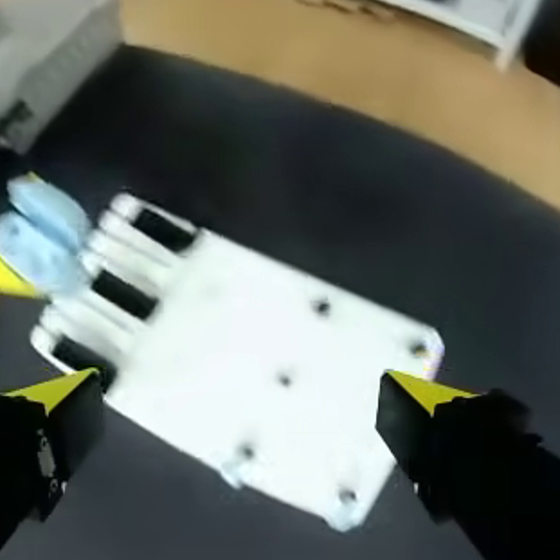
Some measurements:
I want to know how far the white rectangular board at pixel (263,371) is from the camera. It's about 0.263 m away.
